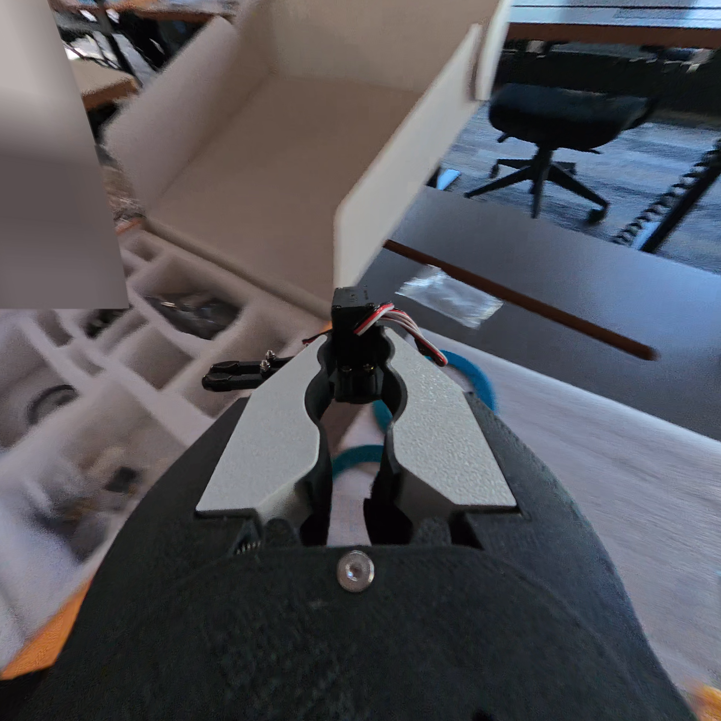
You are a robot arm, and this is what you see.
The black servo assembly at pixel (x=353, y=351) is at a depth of fourteen centimetres.
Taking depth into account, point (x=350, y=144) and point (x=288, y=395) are thirty-six centimetres apart.
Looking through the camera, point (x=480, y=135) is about two hundred eight centimetres away.
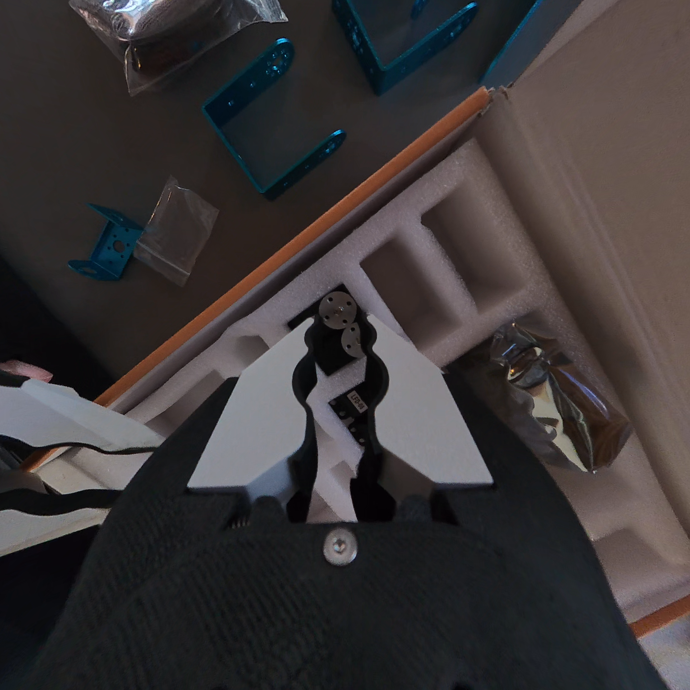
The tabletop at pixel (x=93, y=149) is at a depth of nineteen centimetres.
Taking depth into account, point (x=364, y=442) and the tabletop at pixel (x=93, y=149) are twenty-six centimetres apart.
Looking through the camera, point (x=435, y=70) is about eighteen centimetres away.
